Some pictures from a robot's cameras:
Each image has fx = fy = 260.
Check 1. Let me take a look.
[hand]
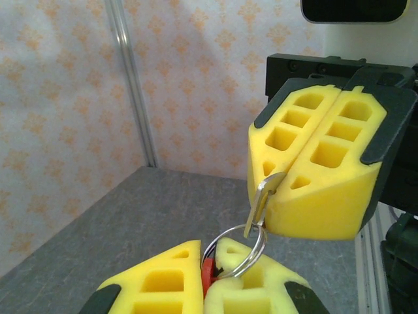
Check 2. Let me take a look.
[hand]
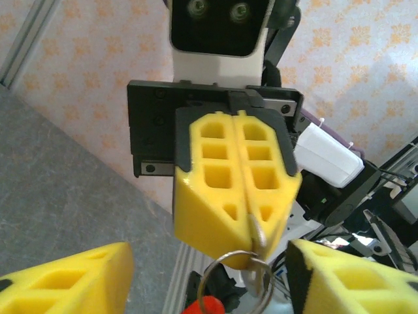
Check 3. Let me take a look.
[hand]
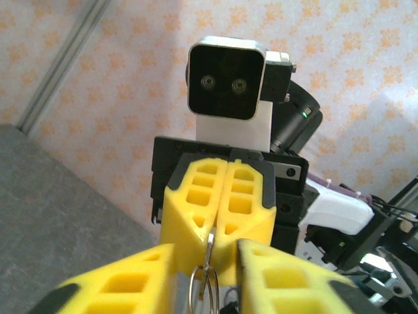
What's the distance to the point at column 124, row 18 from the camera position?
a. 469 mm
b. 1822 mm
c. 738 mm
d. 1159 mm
c
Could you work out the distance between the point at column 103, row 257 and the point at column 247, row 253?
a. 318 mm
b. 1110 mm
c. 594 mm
c
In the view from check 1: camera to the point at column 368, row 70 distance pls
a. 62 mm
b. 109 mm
b
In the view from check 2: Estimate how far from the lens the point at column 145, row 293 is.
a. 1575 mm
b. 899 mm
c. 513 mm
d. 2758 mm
c
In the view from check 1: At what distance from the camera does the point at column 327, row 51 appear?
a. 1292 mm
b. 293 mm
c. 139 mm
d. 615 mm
c
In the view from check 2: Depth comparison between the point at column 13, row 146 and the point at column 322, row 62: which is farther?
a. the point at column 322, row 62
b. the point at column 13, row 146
a
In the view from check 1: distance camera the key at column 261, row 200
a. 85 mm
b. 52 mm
a
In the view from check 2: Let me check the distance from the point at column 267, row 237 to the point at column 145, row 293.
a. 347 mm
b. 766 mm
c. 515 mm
c
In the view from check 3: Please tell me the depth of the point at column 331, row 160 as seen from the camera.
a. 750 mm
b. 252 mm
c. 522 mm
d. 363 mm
a
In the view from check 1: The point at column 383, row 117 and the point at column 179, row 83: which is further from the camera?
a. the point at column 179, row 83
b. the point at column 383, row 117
a
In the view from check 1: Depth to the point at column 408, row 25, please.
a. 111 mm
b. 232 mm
a
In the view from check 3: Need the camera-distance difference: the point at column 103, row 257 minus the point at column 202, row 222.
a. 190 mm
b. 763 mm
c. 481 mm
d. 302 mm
c
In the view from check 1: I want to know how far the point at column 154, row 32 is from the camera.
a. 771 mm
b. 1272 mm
a
